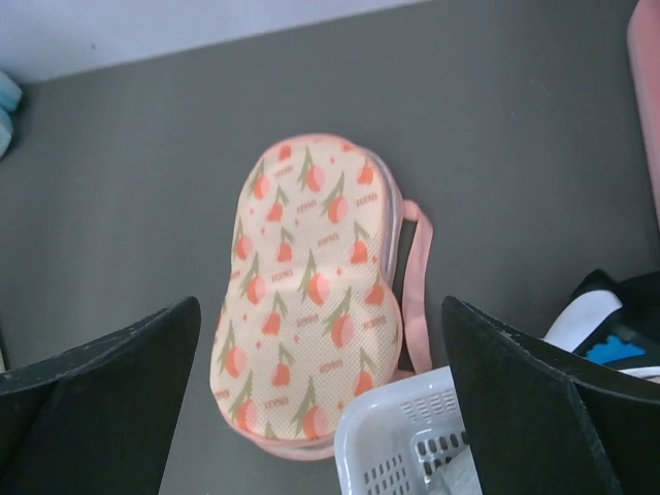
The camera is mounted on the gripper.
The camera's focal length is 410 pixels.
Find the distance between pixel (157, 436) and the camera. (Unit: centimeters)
Somewhere near 11.1 cm.
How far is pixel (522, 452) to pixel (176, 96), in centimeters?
roughly 62.1 cm
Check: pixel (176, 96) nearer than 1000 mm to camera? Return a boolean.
true
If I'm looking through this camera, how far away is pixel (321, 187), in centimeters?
Looks like 43.1 cm.
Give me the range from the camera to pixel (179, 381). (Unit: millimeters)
It's roughly 128 mm from the lens.
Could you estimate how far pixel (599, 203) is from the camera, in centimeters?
The camera is 38.5 cm from pixel (599, 203).
